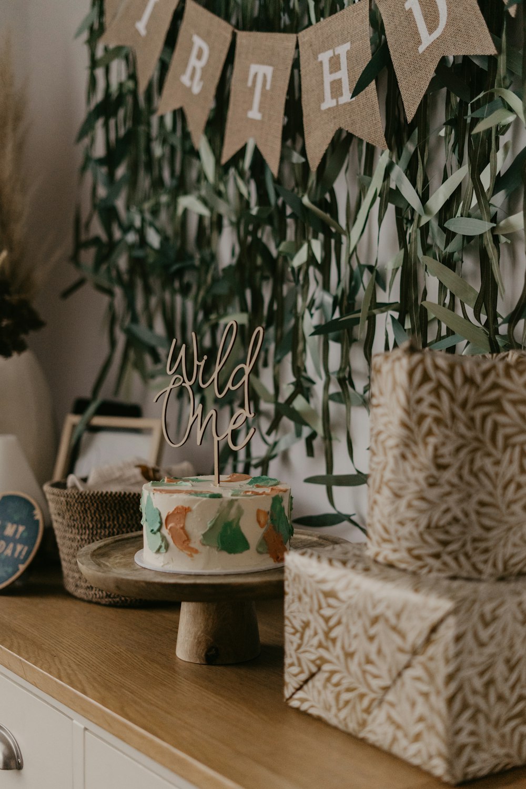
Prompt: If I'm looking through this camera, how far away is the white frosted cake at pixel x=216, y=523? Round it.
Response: 1.3 m

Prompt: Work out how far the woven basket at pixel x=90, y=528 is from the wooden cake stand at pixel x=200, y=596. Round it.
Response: 0.4 m

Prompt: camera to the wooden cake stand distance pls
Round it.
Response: 1.2 m

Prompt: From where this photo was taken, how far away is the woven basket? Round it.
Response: 1.5 m

